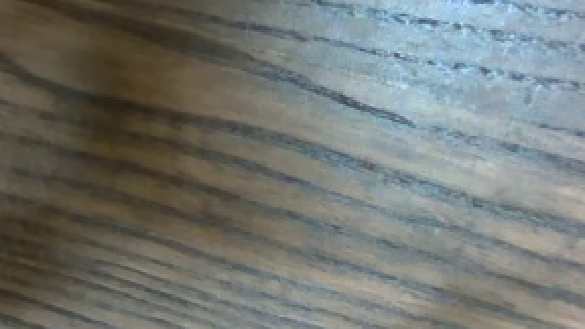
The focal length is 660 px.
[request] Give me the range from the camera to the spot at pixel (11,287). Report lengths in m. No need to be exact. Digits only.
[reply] 0.11
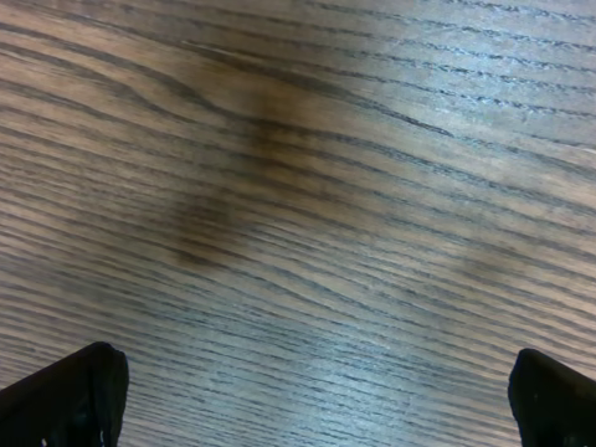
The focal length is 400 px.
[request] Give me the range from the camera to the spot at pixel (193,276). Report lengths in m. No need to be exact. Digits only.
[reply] 0.12
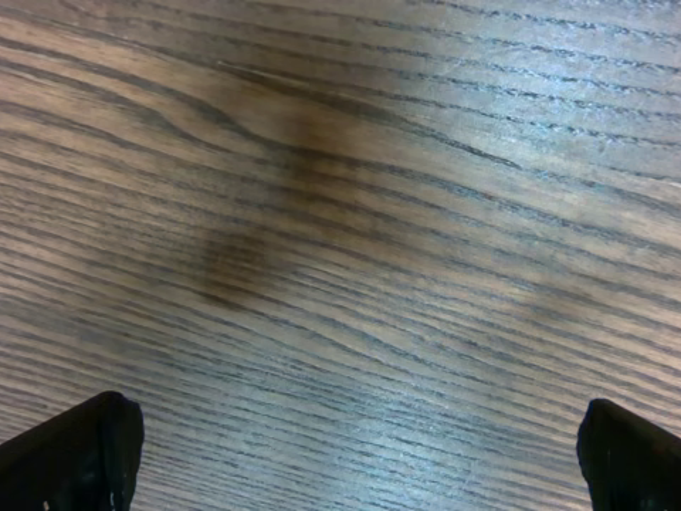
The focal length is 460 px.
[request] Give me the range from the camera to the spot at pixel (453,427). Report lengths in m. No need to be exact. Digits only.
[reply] 0.13
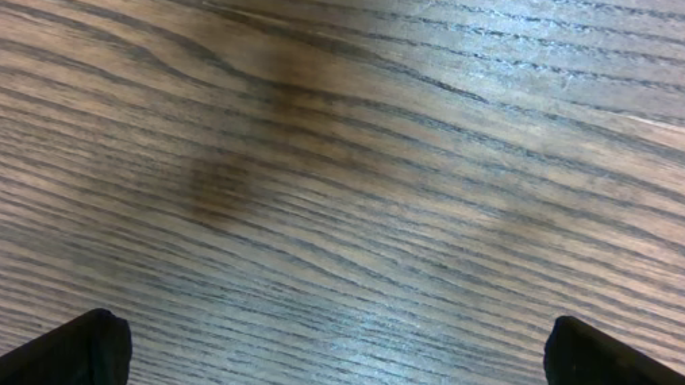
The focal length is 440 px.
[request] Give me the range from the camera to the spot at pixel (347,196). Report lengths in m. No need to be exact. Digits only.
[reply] 0.12
